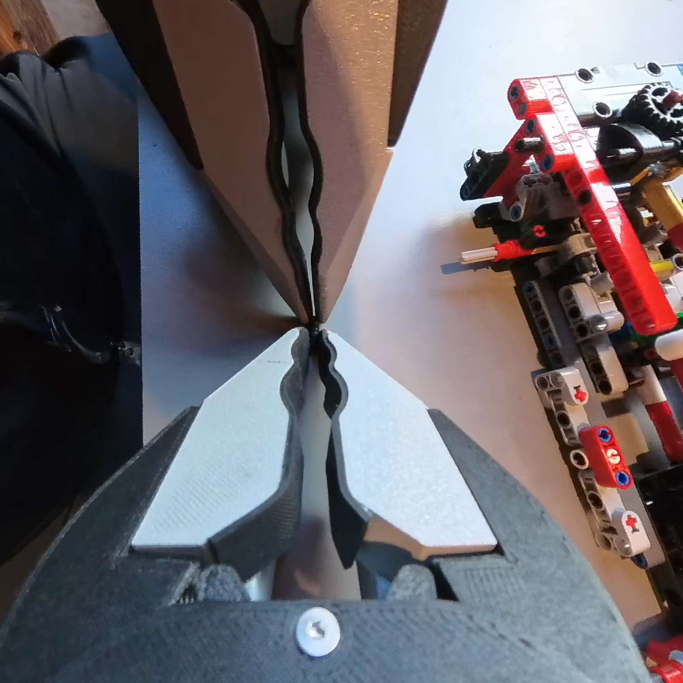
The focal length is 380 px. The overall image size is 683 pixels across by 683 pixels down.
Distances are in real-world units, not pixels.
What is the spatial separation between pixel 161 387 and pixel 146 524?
0.083 meters

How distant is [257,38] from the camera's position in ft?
0.347

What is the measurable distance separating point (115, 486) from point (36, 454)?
0.496ft

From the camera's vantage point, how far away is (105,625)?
0.048 meters

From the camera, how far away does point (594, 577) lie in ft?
0.197

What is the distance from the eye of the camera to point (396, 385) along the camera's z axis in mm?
105

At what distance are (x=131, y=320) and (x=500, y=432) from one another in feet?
0.692

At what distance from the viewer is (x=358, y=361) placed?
0.116m

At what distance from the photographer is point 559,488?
0.155 metres

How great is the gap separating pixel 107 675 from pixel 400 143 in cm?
21.3

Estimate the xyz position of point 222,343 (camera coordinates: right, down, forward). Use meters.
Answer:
(-0.048, 0.002, 0.146)

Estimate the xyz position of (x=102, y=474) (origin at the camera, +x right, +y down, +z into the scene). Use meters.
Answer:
(-0.138, 0.078, 0.198)

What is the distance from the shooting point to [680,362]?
15.3 centimetres

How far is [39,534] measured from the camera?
182 mm

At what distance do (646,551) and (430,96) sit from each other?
0.223m

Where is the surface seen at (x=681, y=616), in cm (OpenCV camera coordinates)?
(12.5, 10.4, 14.0)

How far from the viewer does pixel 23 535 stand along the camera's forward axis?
7.07 inches

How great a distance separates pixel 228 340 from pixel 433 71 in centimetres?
18.0
